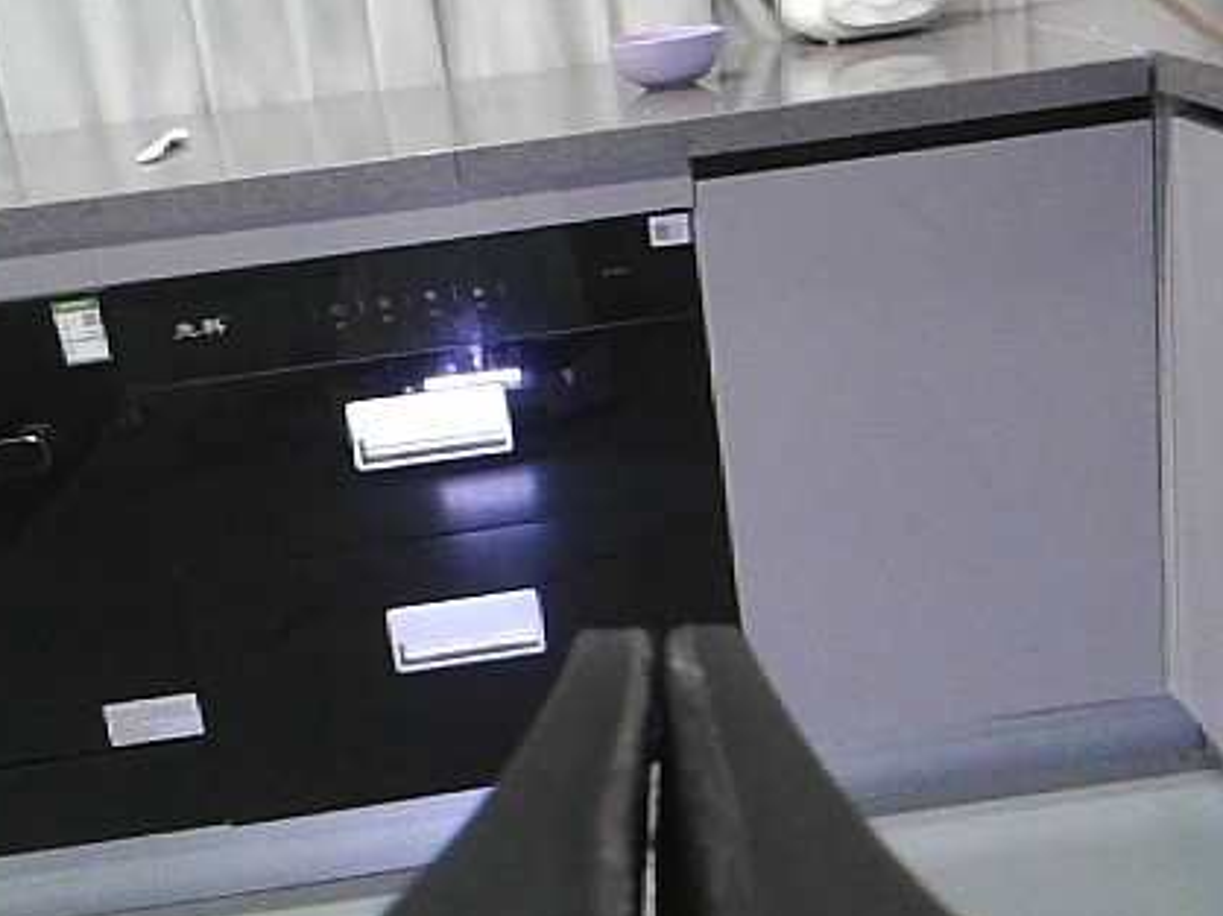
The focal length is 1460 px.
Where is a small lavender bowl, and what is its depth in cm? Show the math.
Location: (659, 54)
Edge pixels: (612, 55), (718, 55)
Span in the image = 718 − 612 = 106 px
True span ≈ 11.6 cm
Distance = focal length × true span / span in the image = 1460 × 11.6 / 106 = 159.8 cm
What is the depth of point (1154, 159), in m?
1.461
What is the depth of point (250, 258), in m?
1.439
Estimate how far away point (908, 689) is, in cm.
164.5
